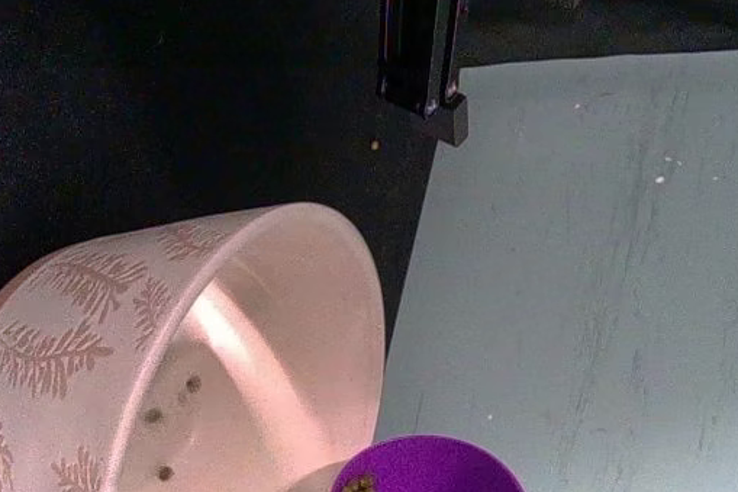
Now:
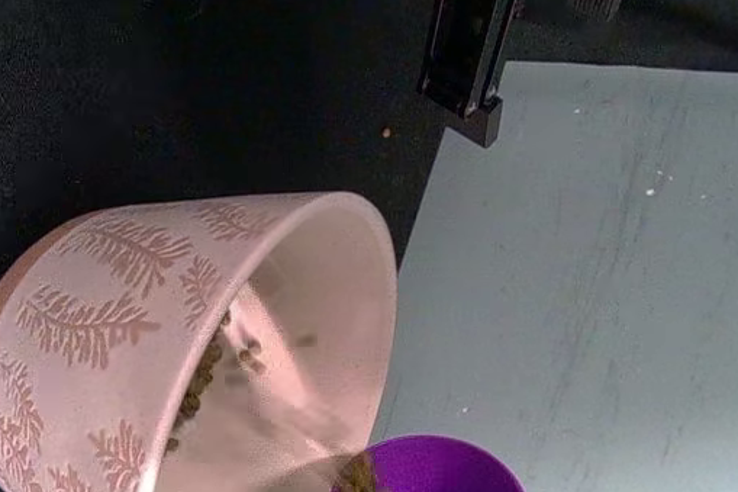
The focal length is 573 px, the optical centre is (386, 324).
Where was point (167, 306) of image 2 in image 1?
[120, 330]
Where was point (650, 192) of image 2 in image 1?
[660, 179]
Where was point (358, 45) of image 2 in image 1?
[335, 61]
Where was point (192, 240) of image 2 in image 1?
[147, 263]
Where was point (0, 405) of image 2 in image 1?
out of view
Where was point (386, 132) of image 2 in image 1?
[374, 145]
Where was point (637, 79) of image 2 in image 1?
[635, 67]
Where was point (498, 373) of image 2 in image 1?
[520, 377]
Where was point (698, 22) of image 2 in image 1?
[690, 4]
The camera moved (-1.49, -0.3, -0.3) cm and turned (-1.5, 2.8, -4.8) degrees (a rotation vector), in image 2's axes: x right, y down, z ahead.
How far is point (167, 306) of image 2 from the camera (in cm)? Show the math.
In image 1: (120, 330)
Lens distortion: small
Without the rotation = (120, 330) rotated by (1.5, -2.8, 4.8) degrees = (86, 291)
Parallax in x = 86 - 167 = -81 px
Pixels from centre = 86 - 386 = -300 px
Depth = (focal length * move right - pixels from centre * move ahead) / parallax = (573 * (-1.49) - (-300) * (-0.3)) / (-81) = (-853.77 - 90) / (-81) = -943.77 / (-81) = 11.7 cm
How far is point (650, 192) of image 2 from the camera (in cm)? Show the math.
In image 1: (660, 179)
Lens distortion: small
Without the rotation = (660, 179) rotated by (1.5, -2.8, 4.8) degrees = (639, 188)
Parallax in x = 639 - 650 = -11 px
Pixels from centre = 639 - 386 = 253 px
Depth = (focal length * move right - pixels from centre * move ahead) / parallax = (573 * (-1.49) - 253 * (-0.3)) / (-11) = (-853.77 - (-75.9)) / (-11) = -777.87 / (-11) = 70.7 cm
